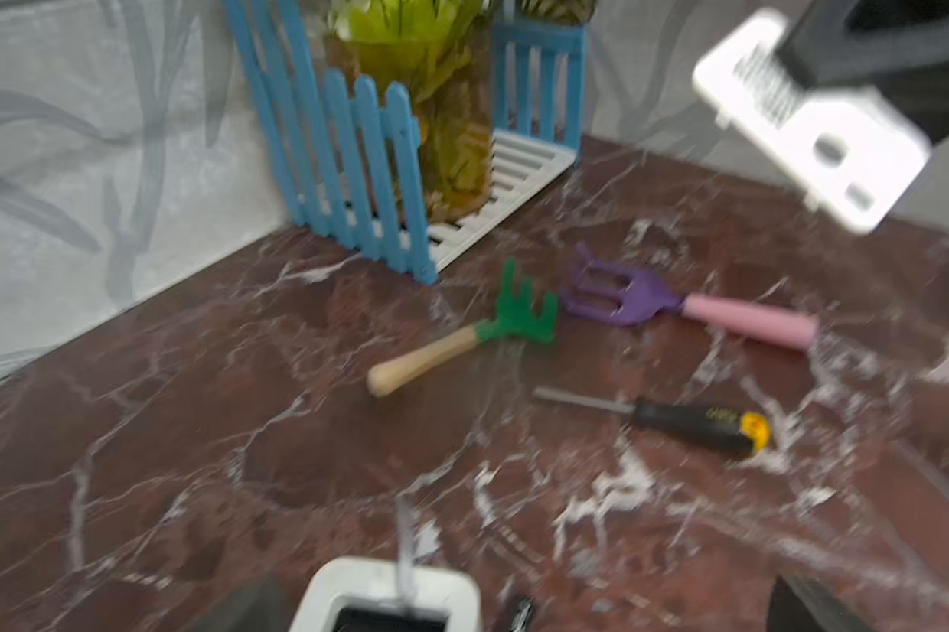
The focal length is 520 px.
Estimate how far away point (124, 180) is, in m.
0.471
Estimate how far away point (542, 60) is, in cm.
62.8
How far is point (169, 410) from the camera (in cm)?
38.4
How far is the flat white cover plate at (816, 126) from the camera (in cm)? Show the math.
True size ~ 6.0 cm
Edge pixels: (722, 39), (899, 199)
Size in the image = sqrt((899 - 722)**2 + (199 - 39)**2) = 239 px
Depth = focal length * true size / size in the image = 520 * 6.0 / 239 = 13.1 cm
